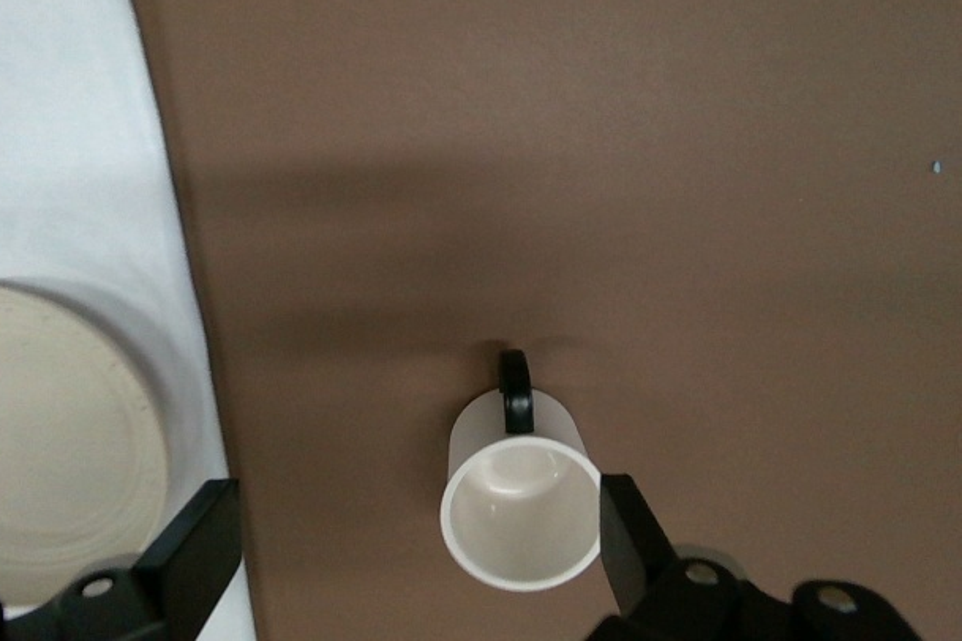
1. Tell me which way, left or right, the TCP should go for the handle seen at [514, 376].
right
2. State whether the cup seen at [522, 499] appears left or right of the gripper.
right
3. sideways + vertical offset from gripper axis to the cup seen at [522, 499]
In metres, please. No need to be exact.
right 0.06 metres, down 0.13 metres
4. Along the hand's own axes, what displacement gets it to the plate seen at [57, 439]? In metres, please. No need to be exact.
left 0.26 metres, down 0.09 metres, forward 0.24 metres
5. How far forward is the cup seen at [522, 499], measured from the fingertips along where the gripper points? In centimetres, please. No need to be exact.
roughly 25 centimetres
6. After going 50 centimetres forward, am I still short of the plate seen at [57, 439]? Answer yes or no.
no
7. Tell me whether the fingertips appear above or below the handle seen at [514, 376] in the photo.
below
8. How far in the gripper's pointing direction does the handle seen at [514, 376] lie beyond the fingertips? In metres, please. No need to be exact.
roughly 0.19 metres
